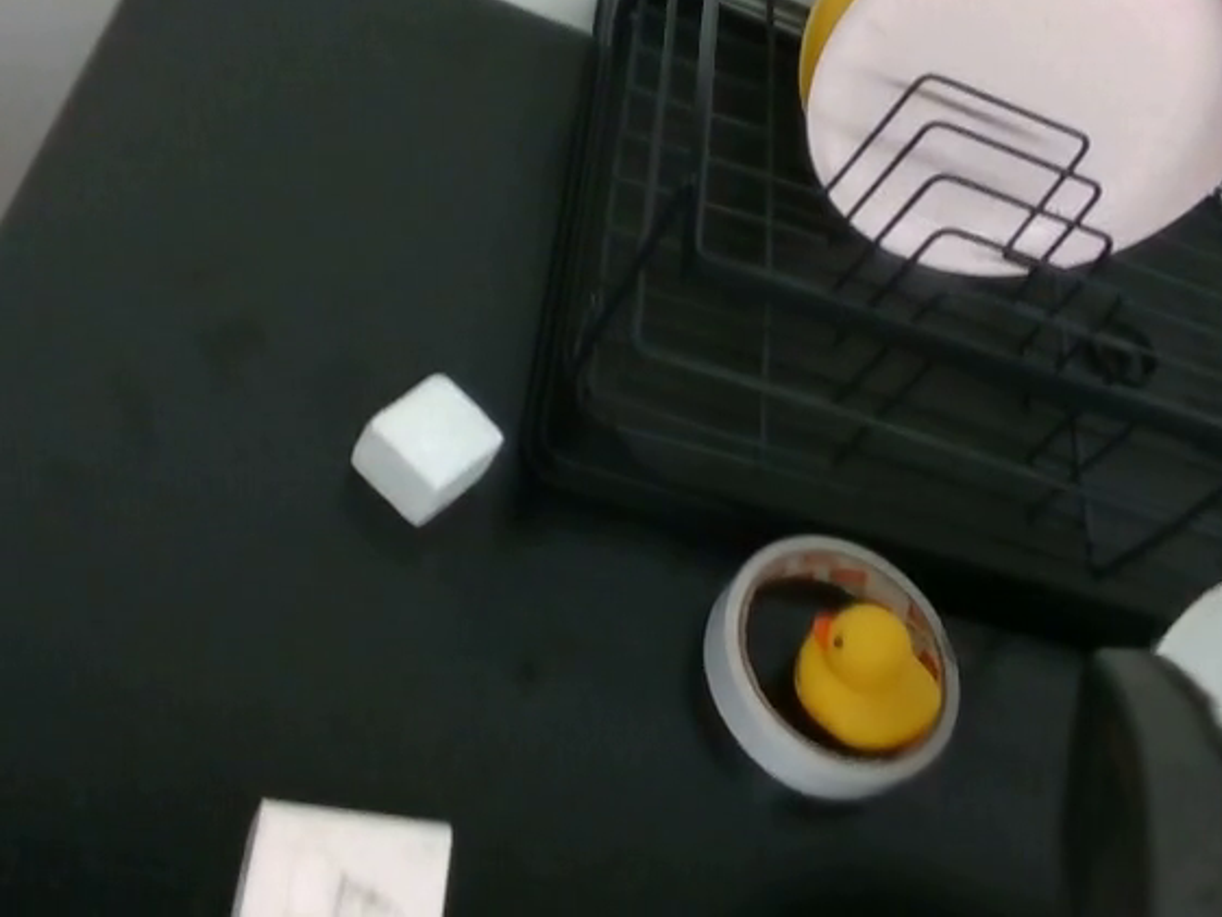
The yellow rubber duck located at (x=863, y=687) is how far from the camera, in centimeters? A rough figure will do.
46 centimeters
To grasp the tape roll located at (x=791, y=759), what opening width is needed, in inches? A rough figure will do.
4 inches
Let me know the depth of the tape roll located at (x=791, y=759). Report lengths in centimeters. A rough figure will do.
45 centimeters
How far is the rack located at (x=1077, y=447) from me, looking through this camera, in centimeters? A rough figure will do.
61 centimeters
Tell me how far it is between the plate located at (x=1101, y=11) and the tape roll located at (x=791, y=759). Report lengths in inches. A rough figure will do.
14 inches
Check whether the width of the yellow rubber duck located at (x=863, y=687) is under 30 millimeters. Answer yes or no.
no
